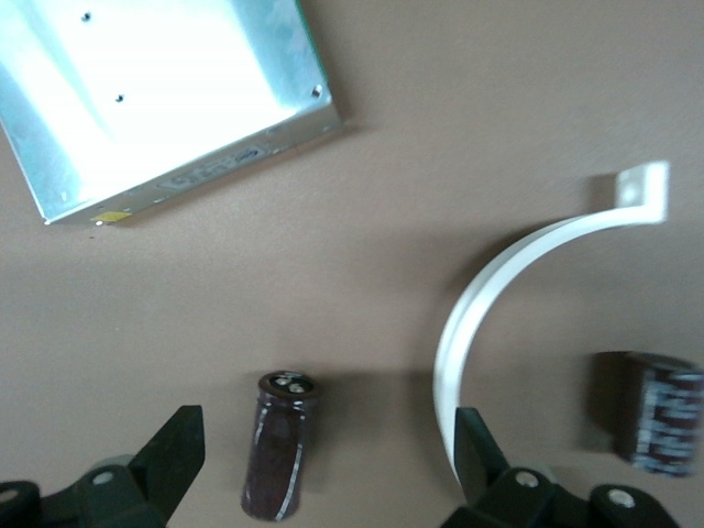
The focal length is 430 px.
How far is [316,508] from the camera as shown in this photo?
0.22 metres

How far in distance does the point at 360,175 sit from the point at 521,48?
93 mm

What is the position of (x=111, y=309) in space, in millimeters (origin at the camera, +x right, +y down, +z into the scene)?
(-126, 21, 218)

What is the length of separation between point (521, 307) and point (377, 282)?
7.0 centimetres

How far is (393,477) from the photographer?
0.22 metres

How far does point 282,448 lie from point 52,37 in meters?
0.20

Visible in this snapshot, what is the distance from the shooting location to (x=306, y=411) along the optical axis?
0.19 meters

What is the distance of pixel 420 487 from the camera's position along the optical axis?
216 mm

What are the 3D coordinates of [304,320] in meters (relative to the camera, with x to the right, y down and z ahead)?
(-0.025, 0.026, 0.212)

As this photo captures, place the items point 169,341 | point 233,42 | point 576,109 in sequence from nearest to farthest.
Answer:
point 233,42 < point 576,109 < point 169,341

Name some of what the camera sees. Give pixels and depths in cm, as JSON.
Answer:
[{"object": "dark capacitor", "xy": [281, 443], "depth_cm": 19.3}]

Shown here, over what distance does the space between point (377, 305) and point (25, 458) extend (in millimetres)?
209

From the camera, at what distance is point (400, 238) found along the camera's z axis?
0.20 metres

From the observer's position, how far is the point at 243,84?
0.17 metres

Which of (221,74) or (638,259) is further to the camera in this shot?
(638,259)

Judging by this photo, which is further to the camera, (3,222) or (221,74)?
(3,222)

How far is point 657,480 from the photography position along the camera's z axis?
0.21 metres

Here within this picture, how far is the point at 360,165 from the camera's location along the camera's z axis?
20.3cm
